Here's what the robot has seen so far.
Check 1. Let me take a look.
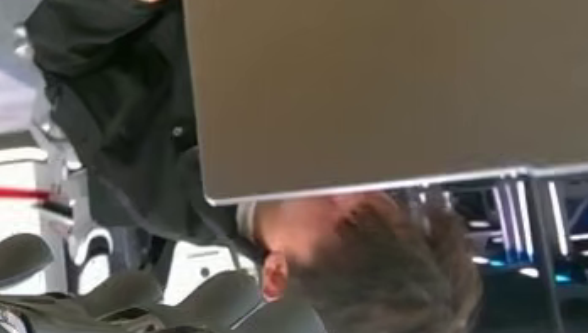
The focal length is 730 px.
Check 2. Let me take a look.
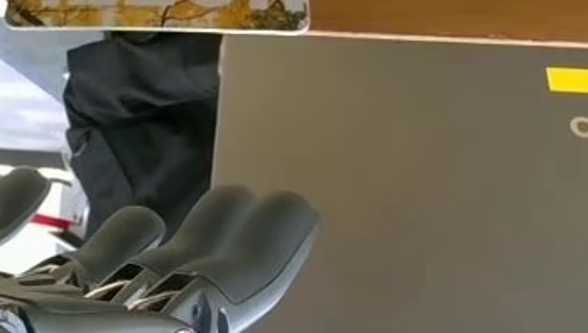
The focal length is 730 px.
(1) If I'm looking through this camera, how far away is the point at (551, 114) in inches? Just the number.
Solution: 14
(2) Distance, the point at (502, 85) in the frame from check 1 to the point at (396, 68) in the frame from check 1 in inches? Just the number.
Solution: 2
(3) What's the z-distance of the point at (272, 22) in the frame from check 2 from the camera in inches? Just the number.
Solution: 5
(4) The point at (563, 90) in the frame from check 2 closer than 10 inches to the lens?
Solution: No
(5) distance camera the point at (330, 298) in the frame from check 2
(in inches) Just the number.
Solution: 12
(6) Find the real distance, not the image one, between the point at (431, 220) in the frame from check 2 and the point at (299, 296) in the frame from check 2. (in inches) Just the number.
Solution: 3
